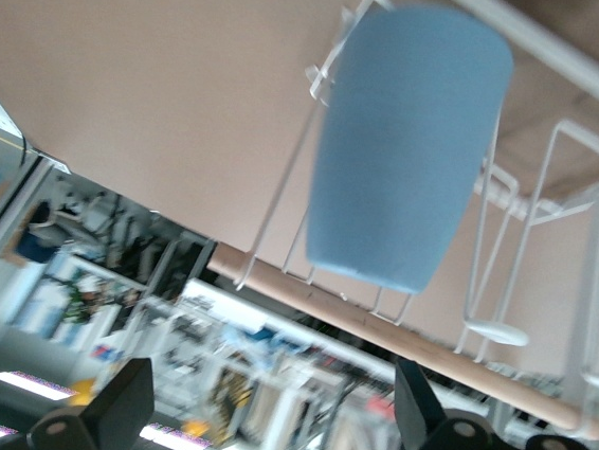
dist the surface at (x=341, y=279) to the light wooden rod at (x=381, y=336)? Reply in plain English.
Answer: approx 594 millimeters
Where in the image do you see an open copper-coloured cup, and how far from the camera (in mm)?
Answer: I can't tell, because I don't see any open copper-coloured cup.
